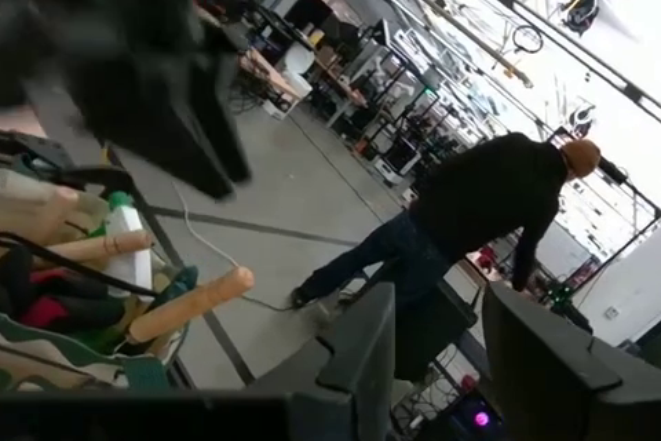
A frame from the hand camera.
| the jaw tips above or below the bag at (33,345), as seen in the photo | Above. |
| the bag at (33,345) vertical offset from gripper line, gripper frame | 10.6 centimeters down. |
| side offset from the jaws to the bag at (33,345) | 22.8 centimeters to the left. |
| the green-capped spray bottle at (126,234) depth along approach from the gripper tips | 20.2 centimeters. |
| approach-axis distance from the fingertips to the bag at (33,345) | 12.5 centimeters. |
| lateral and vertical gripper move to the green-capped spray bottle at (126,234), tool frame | 20.7 centimeters to the left and 6.6 centimeters down. |
